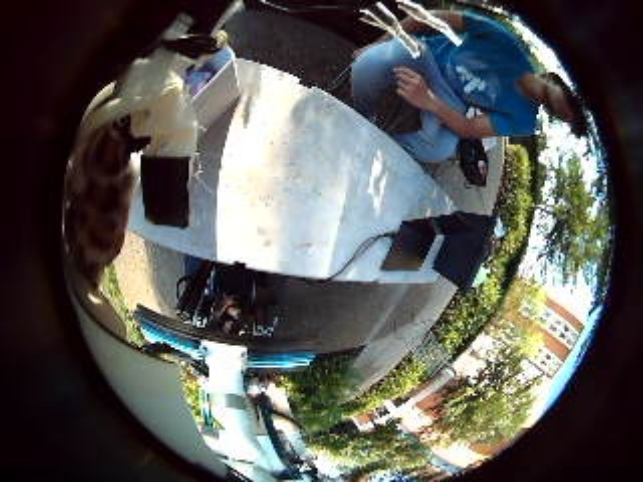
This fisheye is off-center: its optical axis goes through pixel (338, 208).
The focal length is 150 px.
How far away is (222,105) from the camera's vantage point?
0.245 meters

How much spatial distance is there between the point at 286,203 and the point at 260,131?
0.703 ft

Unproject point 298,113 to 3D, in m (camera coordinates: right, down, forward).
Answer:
(-0.106, -0.310, 0.360)

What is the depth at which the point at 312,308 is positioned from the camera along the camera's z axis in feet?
4.097

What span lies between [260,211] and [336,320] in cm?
148.1

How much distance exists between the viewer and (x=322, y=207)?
47.3 cm

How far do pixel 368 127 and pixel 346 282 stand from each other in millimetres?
1212

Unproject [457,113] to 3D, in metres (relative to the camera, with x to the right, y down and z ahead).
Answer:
(0.423, -0.385, 0.356)

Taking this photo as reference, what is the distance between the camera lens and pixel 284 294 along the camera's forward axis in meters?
1.094

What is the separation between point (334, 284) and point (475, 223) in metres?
1.143

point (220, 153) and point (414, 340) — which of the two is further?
point (414, 340)

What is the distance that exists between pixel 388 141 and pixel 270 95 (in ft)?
1.410

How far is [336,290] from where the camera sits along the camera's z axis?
1.295 m

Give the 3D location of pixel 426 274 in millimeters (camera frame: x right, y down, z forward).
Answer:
(641, 357, 939)

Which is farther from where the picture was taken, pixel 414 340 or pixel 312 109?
pixel 414 340

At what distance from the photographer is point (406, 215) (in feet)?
2.135

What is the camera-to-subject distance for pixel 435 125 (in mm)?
470

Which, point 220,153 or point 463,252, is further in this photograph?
point 463,252

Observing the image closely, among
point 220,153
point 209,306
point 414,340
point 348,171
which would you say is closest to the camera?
point 220,153

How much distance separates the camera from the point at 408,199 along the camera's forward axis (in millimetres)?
631

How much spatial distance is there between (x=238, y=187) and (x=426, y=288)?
272.9 cm

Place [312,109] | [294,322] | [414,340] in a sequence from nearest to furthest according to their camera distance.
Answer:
[312,109]
[294,322]
[414,340]

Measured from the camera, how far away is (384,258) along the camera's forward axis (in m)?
0.675
